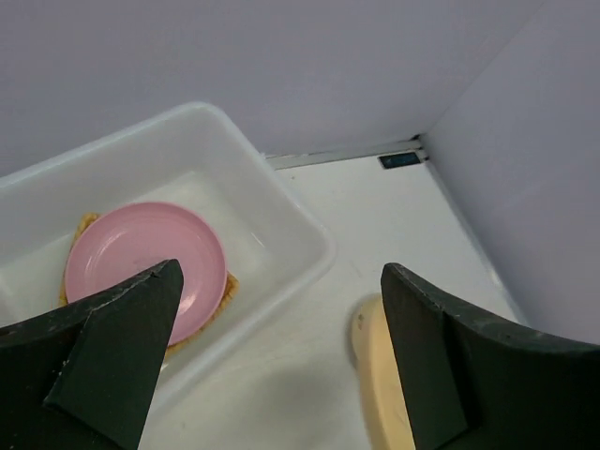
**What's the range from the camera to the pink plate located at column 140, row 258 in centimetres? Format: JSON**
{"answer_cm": 48}

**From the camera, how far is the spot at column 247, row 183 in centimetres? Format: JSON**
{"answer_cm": 55}

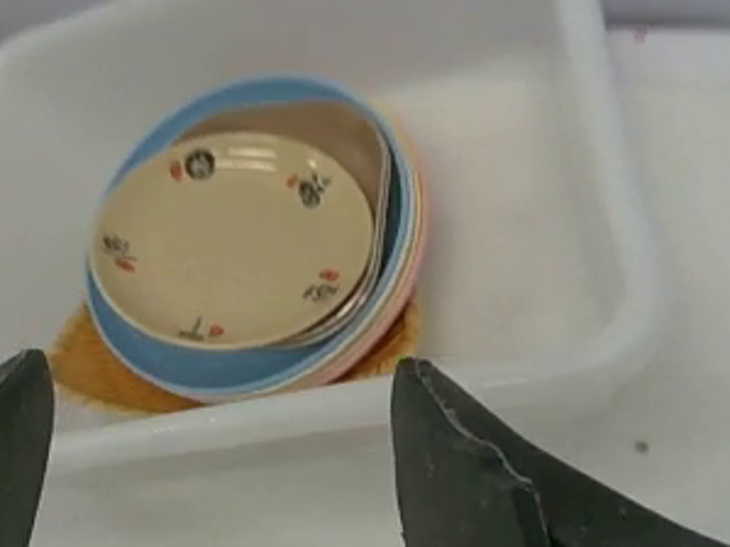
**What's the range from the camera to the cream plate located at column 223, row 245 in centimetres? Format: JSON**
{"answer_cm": 52}

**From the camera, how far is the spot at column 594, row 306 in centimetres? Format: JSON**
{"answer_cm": 52}

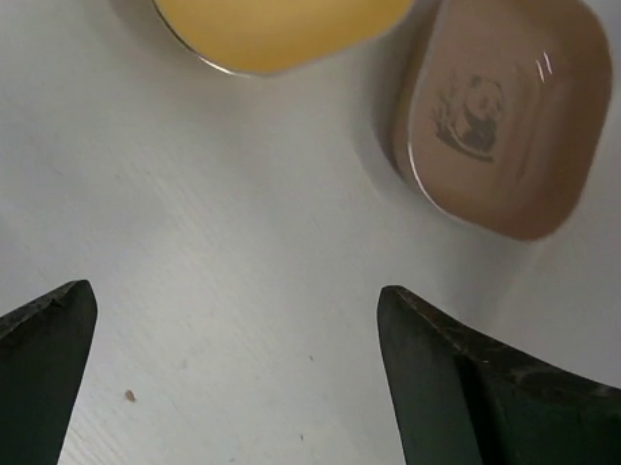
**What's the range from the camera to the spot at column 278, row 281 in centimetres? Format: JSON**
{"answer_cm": 28}

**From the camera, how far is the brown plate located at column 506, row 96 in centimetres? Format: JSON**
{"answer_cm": 34}

